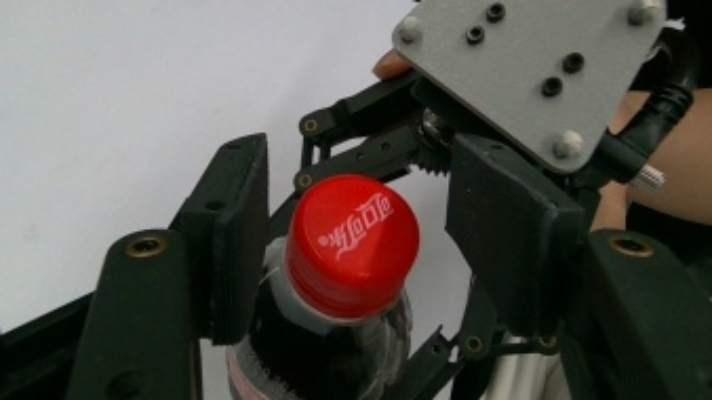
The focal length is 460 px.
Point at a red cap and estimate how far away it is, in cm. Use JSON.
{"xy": [352, 245], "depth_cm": 10.9}
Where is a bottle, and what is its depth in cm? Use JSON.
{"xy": [317, 358], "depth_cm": 12.4}
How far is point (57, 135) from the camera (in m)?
0.32
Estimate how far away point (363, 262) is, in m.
0.11
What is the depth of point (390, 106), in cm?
18.3
